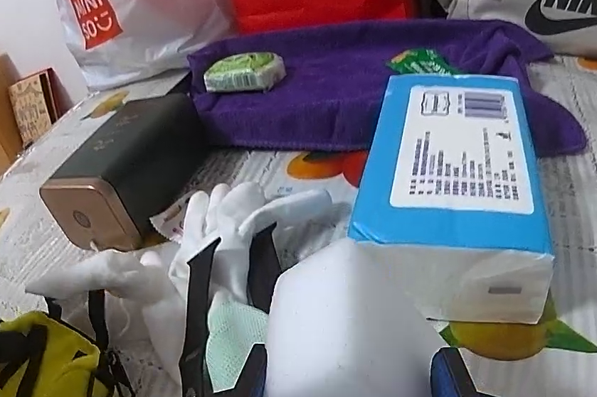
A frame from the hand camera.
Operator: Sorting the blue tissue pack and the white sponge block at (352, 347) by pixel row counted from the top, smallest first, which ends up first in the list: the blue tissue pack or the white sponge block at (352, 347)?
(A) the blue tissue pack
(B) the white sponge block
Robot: A
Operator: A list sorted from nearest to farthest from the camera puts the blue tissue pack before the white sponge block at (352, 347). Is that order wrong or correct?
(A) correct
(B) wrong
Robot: B
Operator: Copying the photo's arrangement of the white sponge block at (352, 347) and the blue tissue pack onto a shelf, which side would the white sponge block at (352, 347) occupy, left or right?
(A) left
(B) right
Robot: A
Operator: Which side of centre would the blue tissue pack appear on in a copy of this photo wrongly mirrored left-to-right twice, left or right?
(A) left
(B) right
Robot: B
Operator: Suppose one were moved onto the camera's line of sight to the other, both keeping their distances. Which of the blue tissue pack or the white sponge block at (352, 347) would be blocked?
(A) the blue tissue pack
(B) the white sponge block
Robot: A
